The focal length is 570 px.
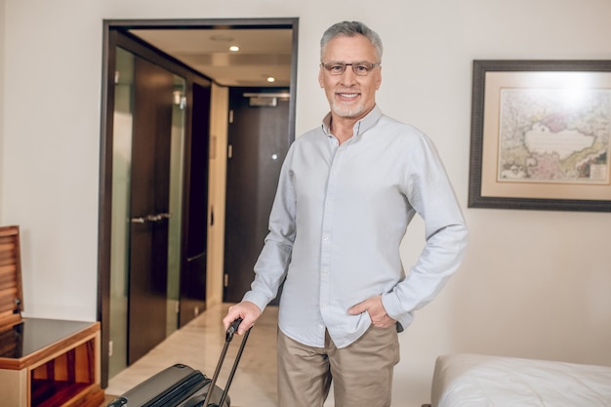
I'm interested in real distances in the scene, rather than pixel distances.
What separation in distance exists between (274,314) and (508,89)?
3.46 m

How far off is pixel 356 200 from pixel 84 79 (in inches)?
85.6

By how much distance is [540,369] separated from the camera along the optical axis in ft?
6.48

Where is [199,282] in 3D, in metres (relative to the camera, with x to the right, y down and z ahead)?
(-0.98, 0.73, 5.30)

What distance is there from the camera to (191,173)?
4.97 metres

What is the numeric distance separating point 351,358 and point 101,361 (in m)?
2.17

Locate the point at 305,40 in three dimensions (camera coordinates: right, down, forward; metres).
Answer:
(0.00, -0.84, 2.96)

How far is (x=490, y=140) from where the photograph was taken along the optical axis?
286 cm

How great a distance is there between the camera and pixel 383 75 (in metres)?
2.92

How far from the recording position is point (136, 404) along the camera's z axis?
4.84 ft

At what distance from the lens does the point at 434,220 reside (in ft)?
5.18

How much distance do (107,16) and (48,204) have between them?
110 centimetres

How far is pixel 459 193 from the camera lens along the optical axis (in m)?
2.93

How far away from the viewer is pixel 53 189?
3.23 meters

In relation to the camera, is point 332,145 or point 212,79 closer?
point 332,145

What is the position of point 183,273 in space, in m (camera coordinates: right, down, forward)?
(-1.02, 0.59, 4.81)

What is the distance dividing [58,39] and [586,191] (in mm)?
2906

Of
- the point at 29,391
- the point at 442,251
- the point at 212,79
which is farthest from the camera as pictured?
the point at 212,79

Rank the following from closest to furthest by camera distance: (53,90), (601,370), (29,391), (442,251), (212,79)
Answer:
(442,251), (601,370), (29,391), (53,90), (212,79)

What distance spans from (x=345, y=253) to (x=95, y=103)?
2124mm

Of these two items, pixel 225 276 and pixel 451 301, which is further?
pixel 225 276

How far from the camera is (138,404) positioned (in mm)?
1479

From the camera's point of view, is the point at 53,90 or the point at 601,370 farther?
the point at 53,90
